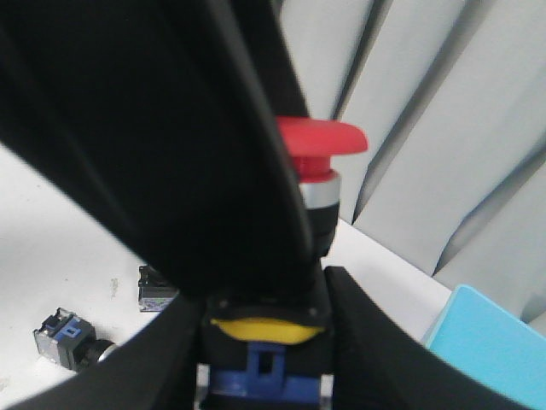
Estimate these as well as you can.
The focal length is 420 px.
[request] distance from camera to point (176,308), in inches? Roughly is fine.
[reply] About 4 inches
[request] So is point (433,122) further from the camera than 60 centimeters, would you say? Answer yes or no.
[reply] No
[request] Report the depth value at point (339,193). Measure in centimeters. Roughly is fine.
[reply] About 11 centimeters
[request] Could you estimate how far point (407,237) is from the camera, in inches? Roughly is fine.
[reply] About 22 inches
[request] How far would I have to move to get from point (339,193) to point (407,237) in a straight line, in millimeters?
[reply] About 494 millimeters
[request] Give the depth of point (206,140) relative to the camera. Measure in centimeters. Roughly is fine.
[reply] About 6 centimeters
